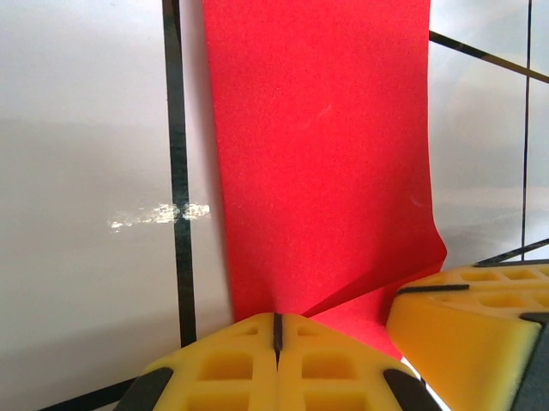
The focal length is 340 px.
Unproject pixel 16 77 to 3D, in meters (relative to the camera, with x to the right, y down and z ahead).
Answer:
(-0.047, -0.024, 0.061)

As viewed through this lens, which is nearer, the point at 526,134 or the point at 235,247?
the point at 235,247

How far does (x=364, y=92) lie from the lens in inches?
4.40

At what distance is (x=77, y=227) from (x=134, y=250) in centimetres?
1.2

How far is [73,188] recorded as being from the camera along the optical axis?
0.067 meters

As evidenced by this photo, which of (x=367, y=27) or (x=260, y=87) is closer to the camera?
(x=260, y=87)

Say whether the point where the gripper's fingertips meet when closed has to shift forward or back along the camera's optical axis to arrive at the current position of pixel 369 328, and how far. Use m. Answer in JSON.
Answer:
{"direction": "forward", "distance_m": 0.024}

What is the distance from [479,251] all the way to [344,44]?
12.3 cm

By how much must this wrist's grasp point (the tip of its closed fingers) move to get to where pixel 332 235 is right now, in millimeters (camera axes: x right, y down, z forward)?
(17, -26, 13)

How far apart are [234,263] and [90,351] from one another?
0.037 meters

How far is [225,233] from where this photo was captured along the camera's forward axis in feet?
0.285

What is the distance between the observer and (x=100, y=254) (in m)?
0.071

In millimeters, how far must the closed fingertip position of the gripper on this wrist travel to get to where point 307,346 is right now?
23

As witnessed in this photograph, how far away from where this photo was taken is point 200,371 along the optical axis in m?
0.066

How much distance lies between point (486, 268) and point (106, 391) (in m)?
0.124

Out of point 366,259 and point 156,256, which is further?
point 366,259

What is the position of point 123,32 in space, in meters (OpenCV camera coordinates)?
(-0.031, -0.037, 0.071)

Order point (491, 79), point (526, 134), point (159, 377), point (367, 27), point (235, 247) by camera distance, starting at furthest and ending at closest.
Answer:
point (526, 134)
point (491, 79)
point (367, 27)
point (235, 247)
point (159, 377)

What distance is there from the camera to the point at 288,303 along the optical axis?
0.099 m

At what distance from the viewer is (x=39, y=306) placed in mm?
65

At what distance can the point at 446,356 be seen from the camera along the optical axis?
0.304 ft

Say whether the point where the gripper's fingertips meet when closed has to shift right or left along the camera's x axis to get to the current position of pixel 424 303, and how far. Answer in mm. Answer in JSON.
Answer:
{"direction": "right", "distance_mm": 44}

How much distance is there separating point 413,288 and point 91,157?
101 mm

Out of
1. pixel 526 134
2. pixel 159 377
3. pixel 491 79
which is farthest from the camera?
pixel 526 134

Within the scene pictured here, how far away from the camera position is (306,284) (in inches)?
4.01

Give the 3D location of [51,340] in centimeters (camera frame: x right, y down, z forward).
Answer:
(-4.4, 2.6, 6.6)
